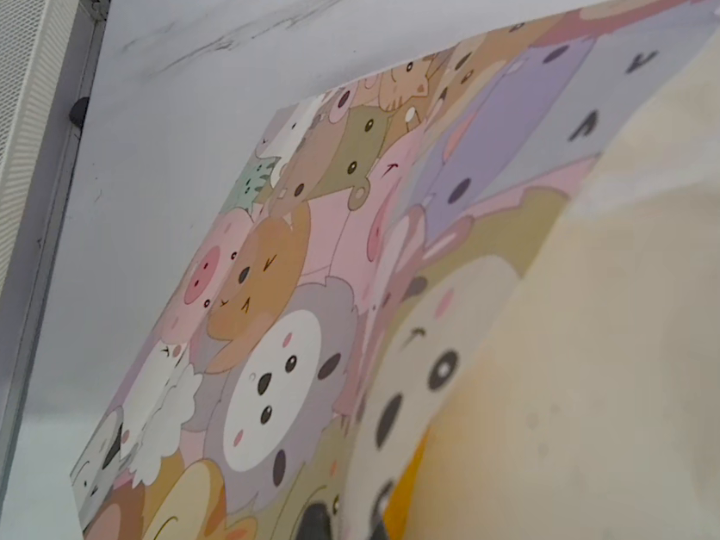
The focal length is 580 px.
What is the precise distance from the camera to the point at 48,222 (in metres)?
0.45

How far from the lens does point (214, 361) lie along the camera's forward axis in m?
0.19

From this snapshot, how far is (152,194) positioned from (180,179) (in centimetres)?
2.4

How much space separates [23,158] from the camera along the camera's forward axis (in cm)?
26.1

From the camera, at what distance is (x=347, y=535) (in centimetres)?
7.7

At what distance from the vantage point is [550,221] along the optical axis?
0.250 feet

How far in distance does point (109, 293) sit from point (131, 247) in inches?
1.34

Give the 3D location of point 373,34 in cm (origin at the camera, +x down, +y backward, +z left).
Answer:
(-17.5, -44.6, -0.9)

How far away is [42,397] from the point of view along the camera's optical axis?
0.40m

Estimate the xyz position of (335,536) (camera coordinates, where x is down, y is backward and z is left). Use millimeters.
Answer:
(33, -83, 4)

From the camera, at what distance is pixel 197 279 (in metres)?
0.26

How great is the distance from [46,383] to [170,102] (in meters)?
0.22

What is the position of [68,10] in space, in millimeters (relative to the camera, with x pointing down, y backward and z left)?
(-135, -305, 162)

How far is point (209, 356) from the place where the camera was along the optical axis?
0.640ft

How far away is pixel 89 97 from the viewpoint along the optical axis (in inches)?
19.27
